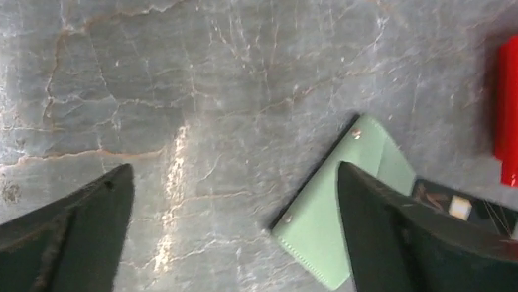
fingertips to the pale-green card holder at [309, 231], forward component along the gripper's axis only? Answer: 3cm
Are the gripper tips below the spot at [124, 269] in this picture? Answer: No
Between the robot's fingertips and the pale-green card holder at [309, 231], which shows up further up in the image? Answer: The robot's fingertips
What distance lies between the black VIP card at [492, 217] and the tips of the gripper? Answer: 22cm
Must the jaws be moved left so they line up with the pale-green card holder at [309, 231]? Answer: No
